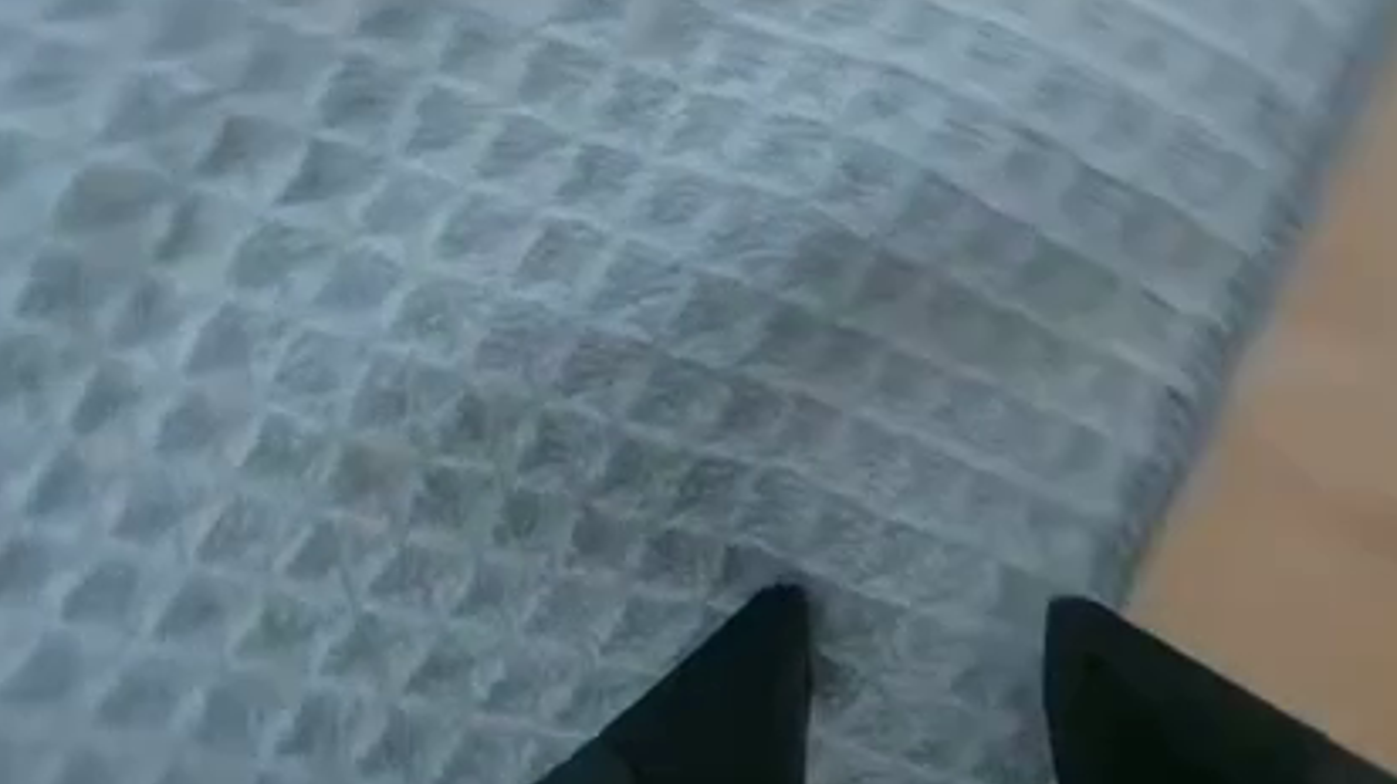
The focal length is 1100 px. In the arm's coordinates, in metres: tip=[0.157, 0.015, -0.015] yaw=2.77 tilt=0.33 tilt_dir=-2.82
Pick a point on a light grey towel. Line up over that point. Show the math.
Light grey towel: pixel (478, 248)
Going straight down, the gripper lands at: (948, 637)
Offset right in the picture ≈ -0.044 m
Offset up in the picture ≈ 0.038 m
Picture right, in the arm's axes = (cos(yaw), sin(yaw)) = (cos(2.77), sin(2.77)) = (-0.932, 0.363)
Picture up, in the arm's axes = (-sin(yaw), cos(yaw)) = (-0.363, -0.932)
Move = offset right × picture right + offset up × picture up = -0.044 × (-0.932, 0.363) + 0.038 × (-0.363, -0.932) = (0.027, -0.051) m
Target = tip + move = (0.157, 0.015) + (0.027, -0.051) = (0.184, -0.036) m
Length of the move = √(0.027² + (-0.051)²) = 0.058 m
Lined up to begin with (within 0.02 m)? 0.058 ≥ 0.02, so no
